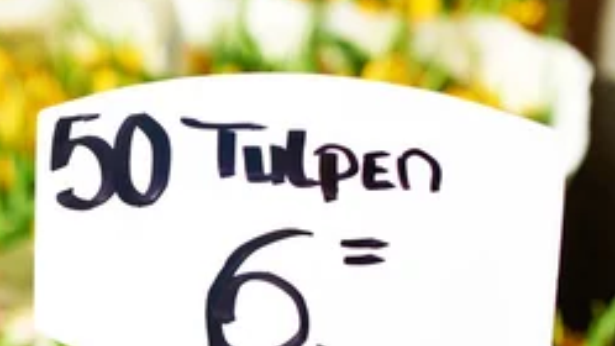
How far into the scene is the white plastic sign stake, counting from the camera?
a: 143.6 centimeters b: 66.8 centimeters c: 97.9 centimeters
b

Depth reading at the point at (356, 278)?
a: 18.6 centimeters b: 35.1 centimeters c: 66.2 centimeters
c

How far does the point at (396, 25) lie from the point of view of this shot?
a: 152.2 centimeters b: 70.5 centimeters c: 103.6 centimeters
c

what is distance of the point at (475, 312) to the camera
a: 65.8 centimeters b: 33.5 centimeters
a

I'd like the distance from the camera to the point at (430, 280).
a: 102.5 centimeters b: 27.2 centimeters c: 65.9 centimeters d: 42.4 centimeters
c

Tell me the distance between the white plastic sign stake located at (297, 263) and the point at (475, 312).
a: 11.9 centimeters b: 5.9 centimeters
b

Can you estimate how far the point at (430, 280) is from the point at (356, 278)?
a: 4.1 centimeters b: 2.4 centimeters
b

